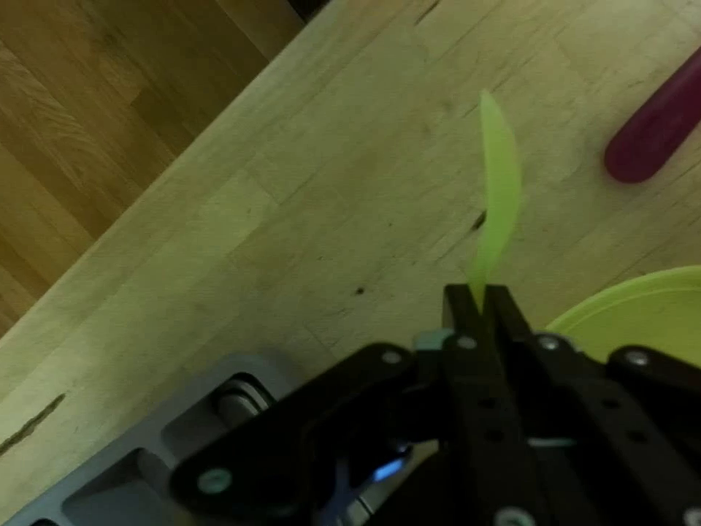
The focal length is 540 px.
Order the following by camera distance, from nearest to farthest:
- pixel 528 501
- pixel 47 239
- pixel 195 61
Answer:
pixel 528 501 < pixel 195 61 < pixel 47 239

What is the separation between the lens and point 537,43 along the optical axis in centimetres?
20.4

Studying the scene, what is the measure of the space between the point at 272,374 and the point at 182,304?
2.76 inches

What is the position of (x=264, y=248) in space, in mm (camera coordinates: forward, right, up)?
(241, -38, 6)

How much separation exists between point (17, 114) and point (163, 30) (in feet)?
1.282

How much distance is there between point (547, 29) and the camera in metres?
0.202

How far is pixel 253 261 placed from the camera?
0.243m

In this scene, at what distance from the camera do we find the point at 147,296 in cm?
25.5

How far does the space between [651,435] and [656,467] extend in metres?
0.011

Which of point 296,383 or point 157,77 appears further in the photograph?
point 157,77

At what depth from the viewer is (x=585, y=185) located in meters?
0.215

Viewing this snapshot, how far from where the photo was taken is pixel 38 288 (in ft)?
4.312

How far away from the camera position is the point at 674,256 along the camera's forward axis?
0.217 m

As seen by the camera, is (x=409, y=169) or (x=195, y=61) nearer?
(x=409, y=169)

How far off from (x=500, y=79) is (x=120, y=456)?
21.6cm

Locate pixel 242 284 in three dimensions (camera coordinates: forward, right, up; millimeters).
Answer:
(247, -49, -10)

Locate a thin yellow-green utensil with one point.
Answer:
(501,174)

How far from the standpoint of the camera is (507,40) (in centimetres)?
20.5
